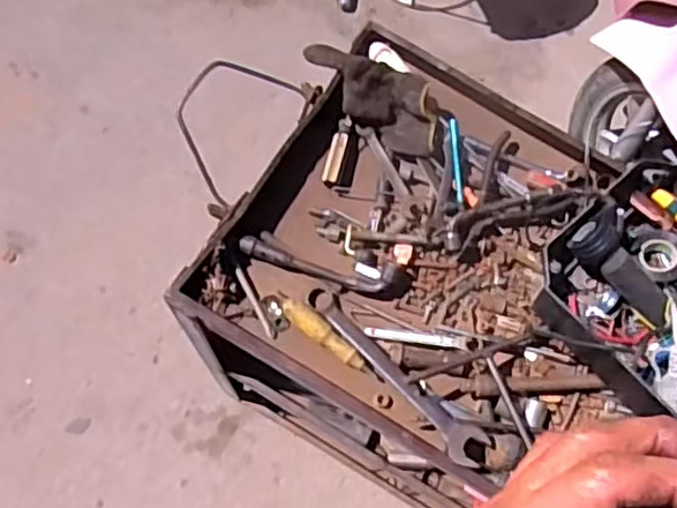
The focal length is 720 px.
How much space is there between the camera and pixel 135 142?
153.3cm

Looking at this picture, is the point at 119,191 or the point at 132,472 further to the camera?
the point at 119,191

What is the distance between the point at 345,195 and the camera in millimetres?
804

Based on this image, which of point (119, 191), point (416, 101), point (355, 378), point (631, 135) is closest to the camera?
point (355, 378)

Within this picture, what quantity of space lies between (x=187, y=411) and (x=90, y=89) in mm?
718

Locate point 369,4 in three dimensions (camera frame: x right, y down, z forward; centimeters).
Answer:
(7.4, -58.1, 167.1)

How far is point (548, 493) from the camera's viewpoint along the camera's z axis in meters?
0.252

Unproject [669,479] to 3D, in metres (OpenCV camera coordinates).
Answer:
(0.116, 0.079, 0.245)

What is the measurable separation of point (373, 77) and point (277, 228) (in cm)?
19.9

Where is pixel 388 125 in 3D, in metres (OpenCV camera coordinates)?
(0.056, -0.145, 0.809)

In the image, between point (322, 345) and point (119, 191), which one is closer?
point (322, 345)

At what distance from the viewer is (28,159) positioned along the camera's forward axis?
5.003 feet

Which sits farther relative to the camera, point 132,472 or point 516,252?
point 132,472

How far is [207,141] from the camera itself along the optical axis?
149.5cm

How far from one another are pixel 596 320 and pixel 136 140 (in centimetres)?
110.8

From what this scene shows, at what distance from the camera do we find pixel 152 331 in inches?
55.25

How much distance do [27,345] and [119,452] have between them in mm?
268

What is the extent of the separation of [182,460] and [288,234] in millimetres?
719

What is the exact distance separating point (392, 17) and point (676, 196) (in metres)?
1.077

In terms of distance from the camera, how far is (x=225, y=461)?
1340mm

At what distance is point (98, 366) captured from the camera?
138.2 cm

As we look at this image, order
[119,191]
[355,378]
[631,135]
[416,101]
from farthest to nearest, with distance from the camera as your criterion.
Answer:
[119,191] > [631,135] > [416,101] > [355,378]

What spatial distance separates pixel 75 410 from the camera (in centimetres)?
135.6
